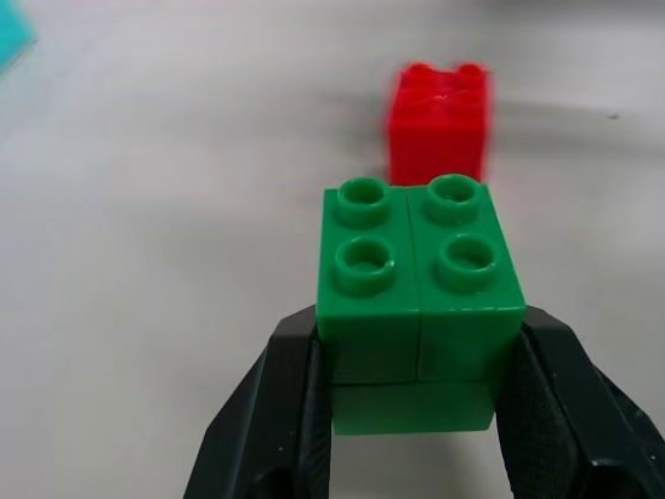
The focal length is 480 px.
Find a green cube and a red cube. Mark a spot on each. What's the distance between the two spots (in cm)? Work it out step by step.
Green cube: at (424, 279), depth ≈ 7.9 cm
Red cube: at (437, 114), depth ≈ 14.1 cm
Offset across the image ≈ 5.2 cm
Depth offset = 14.1 - 7.9 = 6.2 cm
Total distance = √(offset across the image² + depth offset²) = √(5.2² + 6.2²) = 8.1 cm
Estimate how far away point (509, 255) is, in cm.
8.1
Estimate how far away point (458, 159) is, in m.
0.14
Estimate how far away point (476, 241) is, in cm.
8.2
